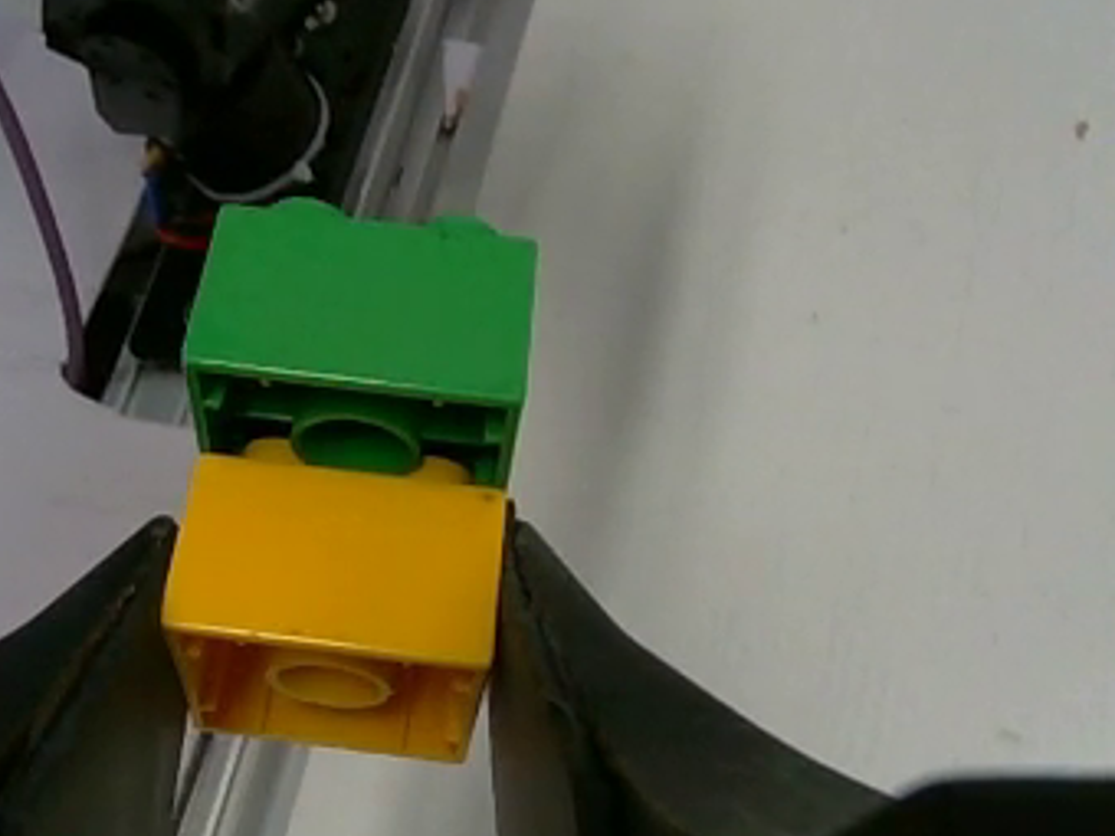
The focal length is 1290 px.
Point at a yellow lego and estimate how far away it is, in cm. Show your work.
Position in the image: (336, 591)
Edges: (170, 577), (492, 619)
Apparent span = √((492 - 170)² + (619 - 577)²) = 325 px
True span ≈ 3.1 cm
Distance from the camera = focal length × true span / apparent span = 1290 × 3.1 / 325 = 12.3 cm
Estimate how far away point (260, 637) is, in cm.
12.0
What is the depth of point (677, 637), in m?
0.389
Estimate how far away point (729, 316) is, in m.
0.432
